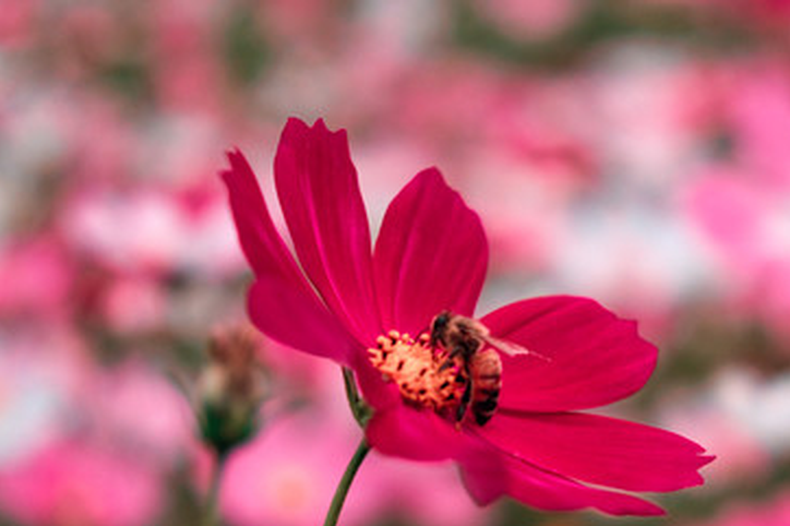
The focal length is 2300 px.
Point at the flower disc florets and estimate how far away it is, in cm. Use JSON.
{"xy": [417, 369], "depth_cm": 27.6}
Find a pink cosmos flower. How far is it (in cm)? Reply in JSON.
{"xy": [420, 369], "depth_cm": 27.6}
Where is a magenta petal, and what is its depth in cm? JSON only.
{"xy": [328, 221], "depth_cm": 26.8}
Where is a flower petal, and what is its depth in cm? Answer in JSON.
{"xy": [599, 450], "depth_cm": 26.7}
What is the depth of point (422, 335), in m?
0.288
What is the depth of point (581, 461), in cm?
26.6
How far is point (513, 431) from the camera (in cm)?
27.6
